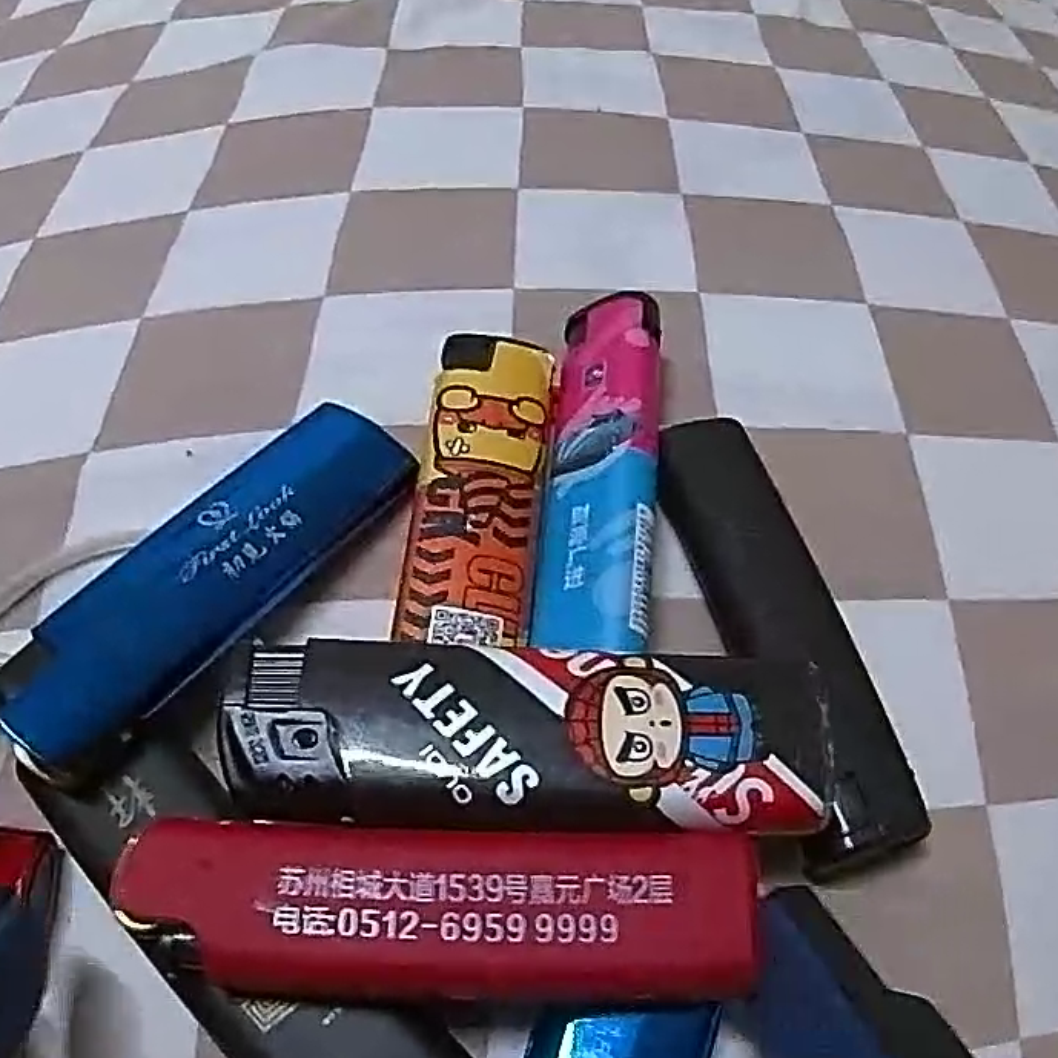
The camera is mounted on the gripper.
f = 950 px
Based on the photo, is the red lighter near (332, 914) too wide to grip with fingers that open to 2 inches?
no

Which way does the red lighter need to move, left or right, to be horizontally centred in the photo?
right

